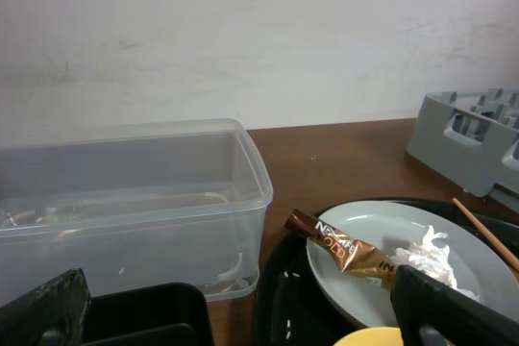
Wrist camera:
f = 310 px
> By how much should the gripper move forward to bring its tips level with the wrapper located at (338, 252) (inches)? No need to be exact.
6
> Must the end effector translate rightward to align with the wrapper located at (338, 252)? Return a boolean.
True
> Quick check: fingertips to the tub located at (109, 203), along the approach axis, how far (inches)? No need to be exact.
11
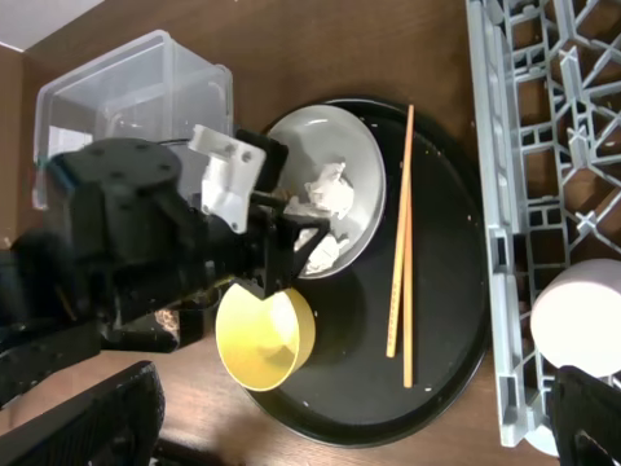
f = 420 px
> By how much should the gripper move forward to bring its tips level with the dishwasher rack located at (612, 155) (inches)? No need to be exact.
9
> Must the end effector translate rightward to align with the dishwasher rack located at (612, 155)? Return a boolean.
True
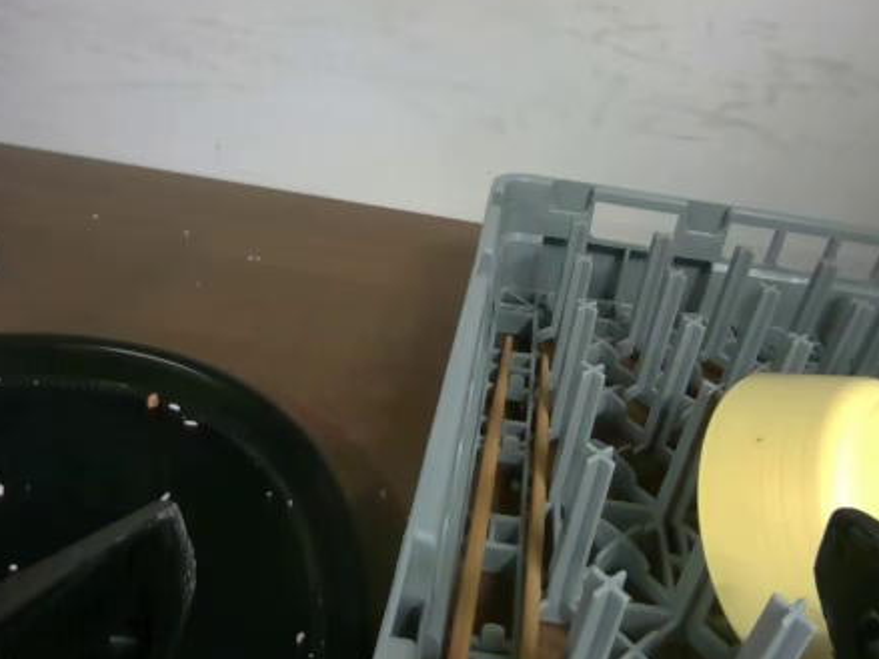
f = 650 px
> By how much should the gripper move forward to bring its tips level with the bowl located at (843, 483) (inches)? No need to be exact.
4
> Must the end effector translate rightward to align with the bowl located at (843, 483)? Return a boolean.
True
